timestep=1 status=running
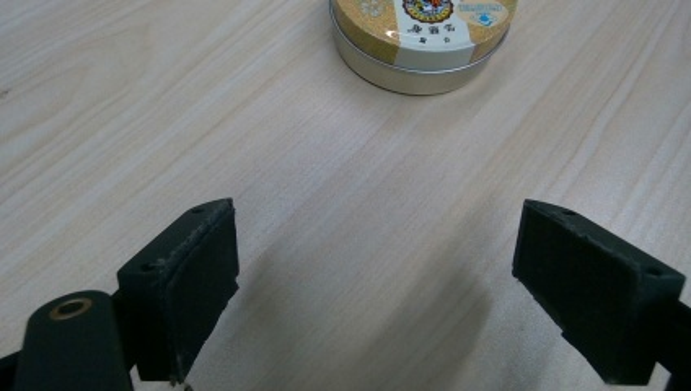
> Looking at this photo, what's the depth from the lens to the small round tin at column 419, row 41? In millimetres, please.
121
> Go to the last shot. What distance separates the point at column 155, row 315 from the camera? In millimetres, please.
61
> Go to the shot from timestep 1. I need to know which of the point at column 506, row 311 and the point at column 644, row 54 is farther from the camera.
point at column 644, row 54
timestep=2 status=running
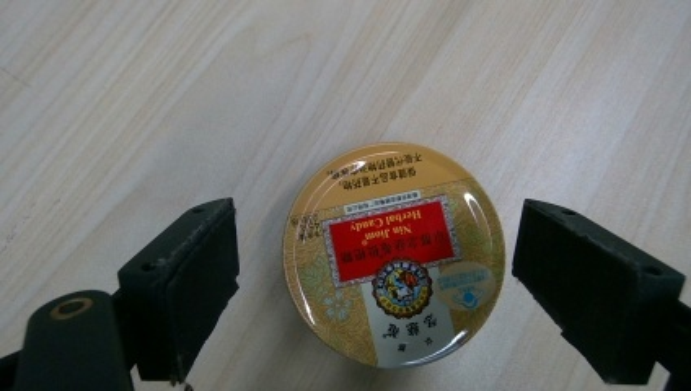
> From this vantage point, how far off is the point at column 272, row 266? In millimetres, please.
132
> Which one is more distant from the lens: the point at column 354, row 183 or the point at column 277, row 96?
point at column 277, row 96
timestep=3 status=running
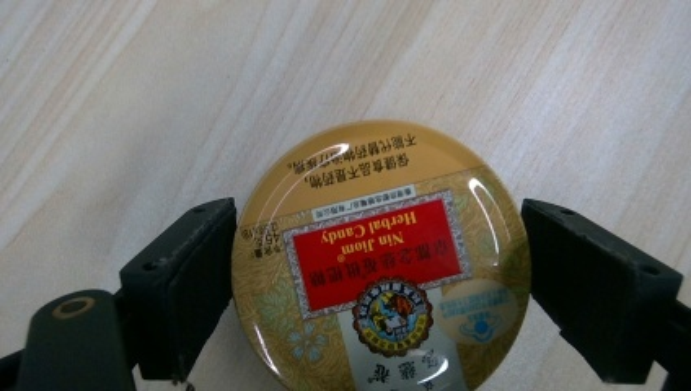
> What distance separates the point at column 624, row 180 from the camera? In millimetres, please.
108
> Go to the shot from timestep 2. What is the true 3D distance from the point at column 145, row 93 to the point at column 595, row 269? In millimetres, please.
158
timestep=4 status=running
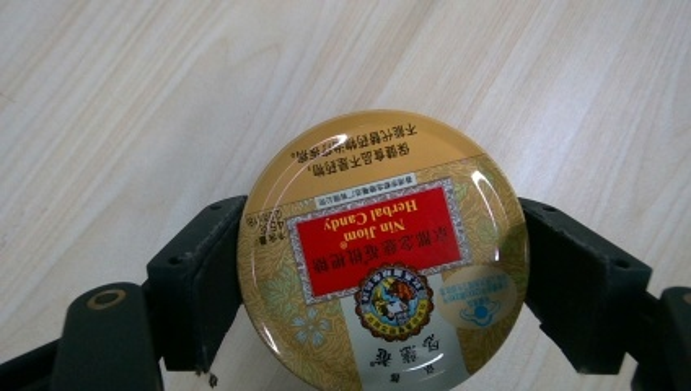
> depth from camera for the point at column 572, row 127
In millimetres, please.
152
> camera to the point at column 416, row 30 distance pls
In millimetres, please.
156
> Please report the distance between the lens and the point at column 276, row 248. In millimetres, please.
80
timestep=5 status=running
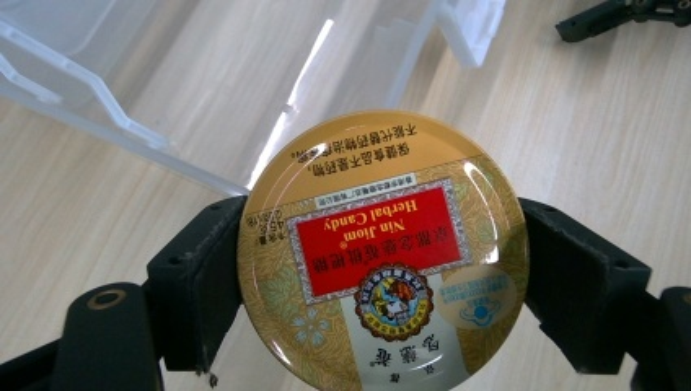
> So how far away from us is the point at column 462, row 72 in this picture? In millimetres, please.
266
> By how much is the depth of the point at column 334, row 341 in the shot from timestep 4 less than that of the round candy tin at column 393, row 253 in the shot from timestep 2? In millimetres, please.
31
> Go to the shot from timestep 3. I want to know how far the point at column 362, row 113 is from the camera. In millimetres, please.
109
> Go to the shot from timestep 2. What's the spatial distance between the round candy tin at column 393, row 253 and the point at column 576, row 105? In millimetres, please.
102
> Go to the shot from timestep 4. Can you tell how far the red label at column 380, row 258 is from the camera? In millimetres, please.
80
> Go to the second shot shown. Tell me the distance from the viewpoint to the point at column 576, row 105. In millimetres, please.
144
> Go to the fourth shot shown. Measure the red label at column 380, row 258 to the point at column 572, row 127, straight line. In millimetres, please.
123
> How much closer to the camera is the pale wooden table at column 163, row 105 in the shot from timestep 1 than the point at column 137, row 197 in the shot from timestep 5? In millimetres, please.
104
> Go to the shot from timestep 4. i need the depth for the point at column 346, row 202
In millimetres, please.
80
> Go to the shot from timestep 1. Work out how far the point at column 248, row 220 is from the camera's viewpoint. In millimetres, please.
120
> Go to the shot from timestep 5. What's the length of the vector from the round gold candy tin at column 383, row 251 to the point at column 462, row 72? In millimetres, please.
228
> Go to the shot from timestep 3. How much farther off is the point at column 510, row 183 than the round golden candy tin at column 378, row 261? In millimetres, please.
25
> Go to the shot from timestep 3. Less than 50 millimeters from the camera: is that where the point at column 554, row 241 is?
no
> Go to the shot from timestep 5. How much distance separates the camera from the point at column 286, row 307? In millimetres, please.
80
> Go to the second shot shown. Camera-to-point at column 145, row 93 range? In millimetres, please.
141
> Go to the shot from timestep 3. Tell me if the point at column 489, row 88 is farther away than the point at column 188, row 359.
yes
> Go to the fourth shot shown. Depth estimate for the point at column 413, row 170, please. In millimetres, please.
81
